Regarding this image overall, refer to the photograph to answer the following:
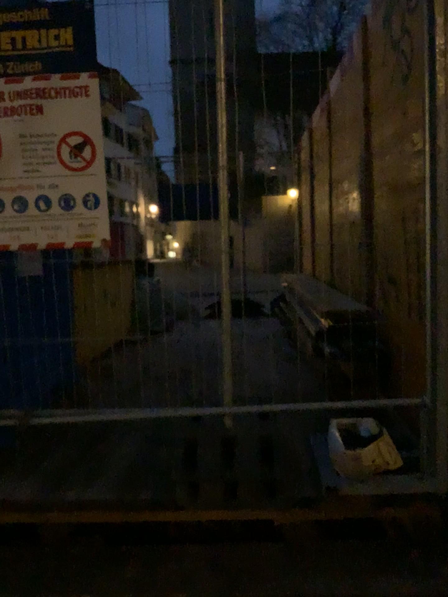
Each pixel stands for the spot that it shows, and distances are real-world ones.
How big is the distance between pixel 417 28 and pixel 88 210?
1.41 m

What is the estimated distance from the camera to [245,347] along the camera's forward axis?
4.16m

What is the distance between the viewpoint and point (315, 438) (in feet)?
7.02

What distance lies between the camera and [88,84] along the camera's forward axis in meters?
1.78

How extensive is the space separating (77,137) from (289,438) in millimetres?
1575

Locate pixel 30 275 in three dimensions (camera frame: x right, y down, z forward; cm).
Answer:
(-83, -7, 216)

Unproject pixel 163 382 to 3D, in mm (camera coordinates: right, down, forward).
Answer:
(-401, 608, 3357)

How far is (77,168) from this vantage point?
5.95 ft

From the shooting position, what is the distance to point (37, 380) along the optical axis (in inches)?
92.6

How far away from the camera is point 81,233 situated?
6.09ft

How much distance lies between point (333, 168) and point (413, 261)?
2.47 meters

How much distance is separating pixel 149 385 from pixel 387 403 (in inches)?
73.9

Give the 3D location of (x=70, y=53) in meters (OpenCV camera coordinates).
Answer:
(-0.54, -0.84, 1.77)

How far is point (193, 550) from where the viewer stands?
192 centimetres

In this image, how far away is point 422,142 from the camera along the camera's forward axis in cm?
188

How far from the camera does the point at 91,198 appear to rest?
1833 mm

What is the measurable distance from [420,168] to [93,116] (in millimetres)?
1244

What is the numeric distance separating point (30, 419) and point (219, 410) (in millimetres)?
710
